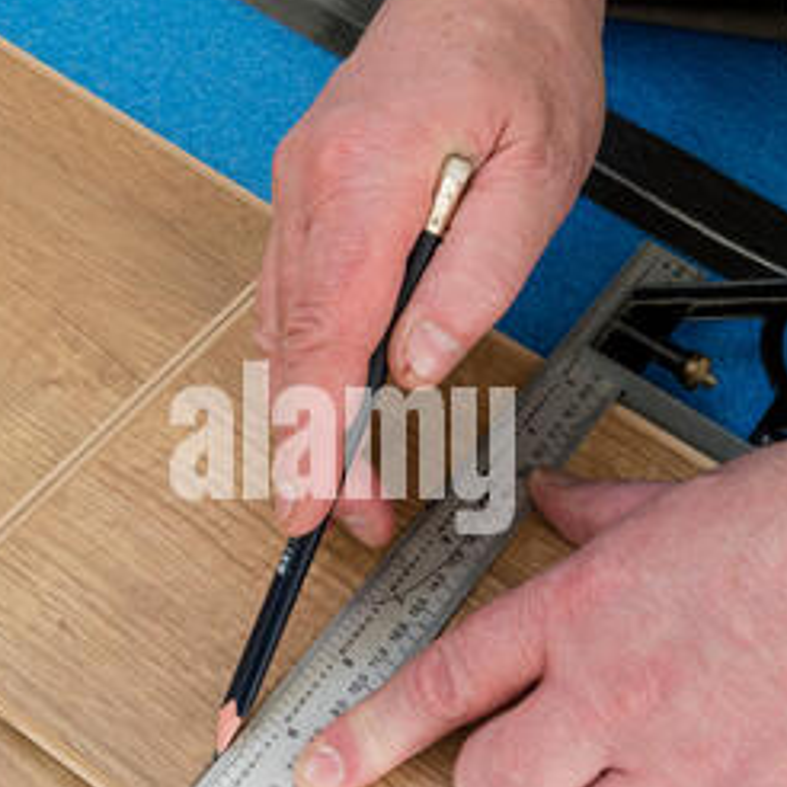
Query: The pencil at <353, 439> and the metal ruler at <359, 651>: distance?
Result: Roughly 6 cm in a straight line.
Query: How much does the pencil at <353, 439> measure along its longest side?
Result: Roughly 19 cm.
